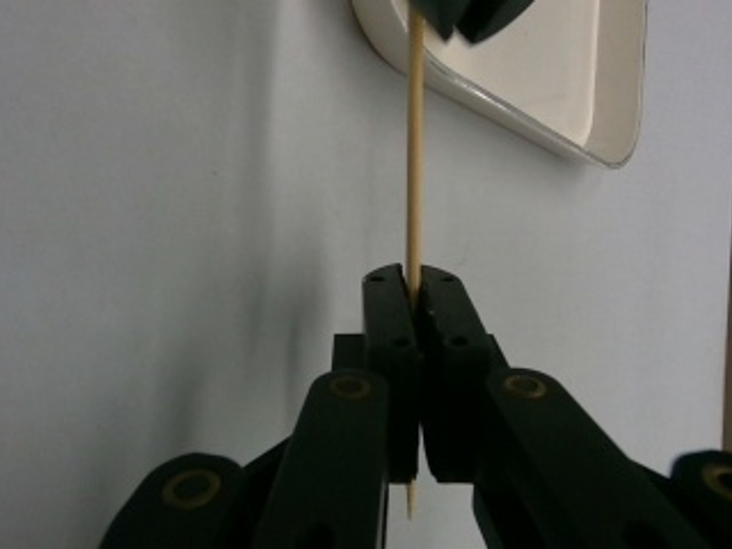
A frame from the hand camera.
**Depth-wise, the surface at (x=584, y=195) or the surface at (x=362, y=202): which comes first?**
surface at (x=362, y=202)

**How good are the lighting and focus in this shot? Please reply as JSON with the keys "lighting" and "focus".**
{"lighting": "dim, with soft shadows", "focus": "slightly soft"}

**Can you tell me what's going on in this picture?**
A black robotic gripper is holding a thin wooden stick, with part of a cream-coloured tray and another dark object visible at the top.

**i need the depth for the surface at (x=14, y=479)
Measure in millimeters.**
80

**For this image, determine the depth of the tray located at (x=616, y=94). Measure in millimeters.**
207

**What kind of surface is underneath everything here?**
It is a plain, pale grey or white surface.

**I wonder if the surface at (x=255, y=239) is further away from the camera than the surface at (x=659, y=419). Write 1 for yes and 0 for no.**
0

